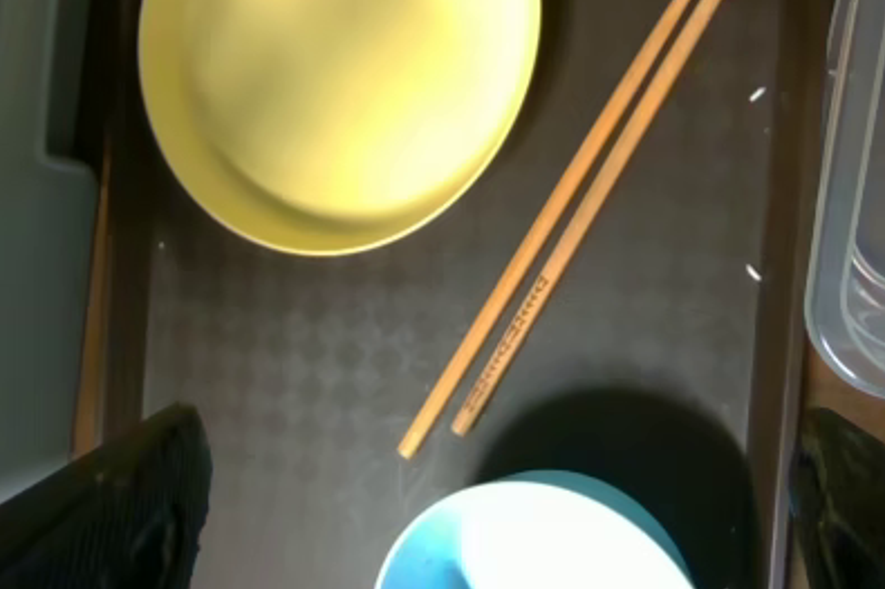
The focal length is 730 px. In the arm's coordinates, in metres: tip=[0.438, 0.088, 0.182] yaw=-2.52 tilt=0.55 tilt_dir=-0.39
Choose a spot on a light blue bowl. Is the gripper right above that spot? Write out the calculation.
Light blue bowl: pixel (424, 578)
Going straight down, the gripper lands at: (647, 316)
Error right in the image ≈ -0.079 m
Error up in the image ≈ -0.098 m
Image right, in the arm's axes = (cos(yaw), sin(yaw)) = (cos(-2.52), sin(-2.52)) = (-0.813, -0.582)
Image up, in the arm's axes = (-sin(yaw), cos(yaw)) = (0.582, -0.813)
Move = error right · image right + error up · image up = -0.079 · (-0.813, -0.582) + (-0.098) · (0.582, -0.813) = (0.007, 0.126) m
New position = tip + move = (0.438, 0.088) + (0.007, 0.126) = (0.445, 0.214) m
Distance to move = √(0.007² + 0.126²) = 0.126 m
Lined up (within 0.02 m)? 0.126 ≥ 0.02, so no
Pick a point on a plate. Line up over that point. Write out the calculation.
Plate: pixel (341, 16)
Going straight down, the gripper lands at: (647, 316)
Error right in the image ≈ -0.129 m
Error up in the image ≈ 0.123 m
Image right, in the arm's axes = (cos(yaw), sin(yaw)) = (cos(-2.52), sin(-2.52)) = (-0.813, -0.582)
Image up, in the arm's axes = (-sin(yaw), cos(yaw)) = (0.582, -0.813)
Move = error right · image right + error up · image up = -0.129 · (-0.813, -0.582) + 0.123 · (0.582, -0.813) = (0.176, -0.025) m
New position = tip + move = (0.438, 0.088) + (0.176, -0.025) = (0.614, 0.063) m
Distance to move = √(0.176² + (-0.025)²) = 0.178 m
Lined up before moving (within 0.02 m)? 0.178 ≥ 0.02, so no
